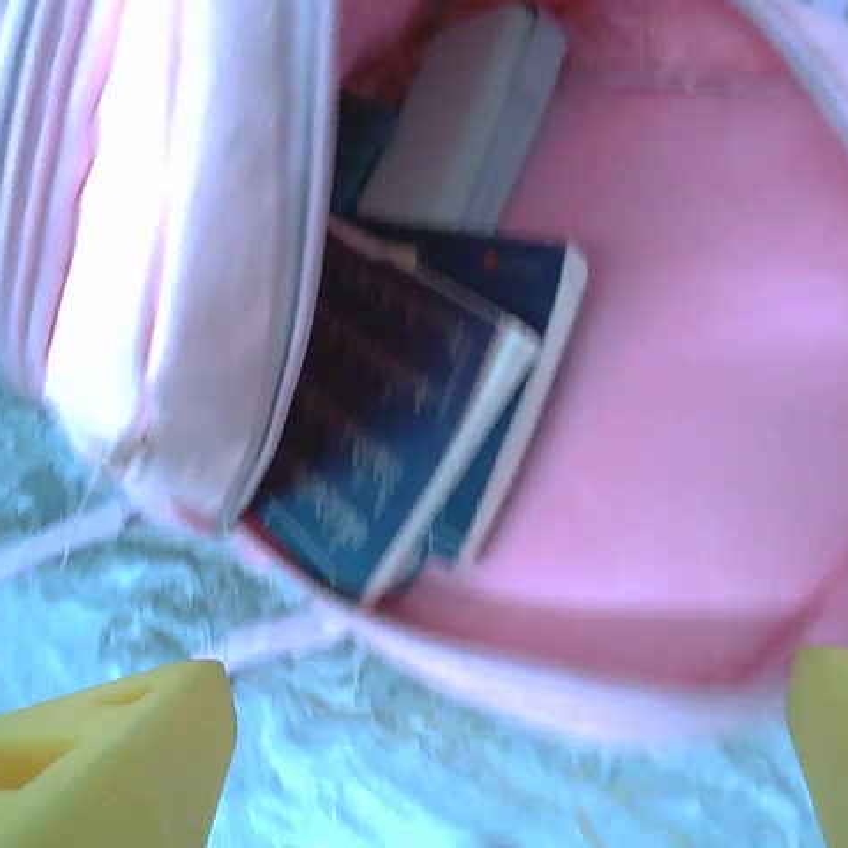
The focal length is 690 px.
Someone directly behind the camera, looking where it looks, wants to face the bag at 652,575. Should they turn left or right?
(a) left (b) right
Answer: (b) right
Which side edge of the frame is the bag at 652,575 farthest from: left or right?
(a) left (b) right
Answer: (a) left
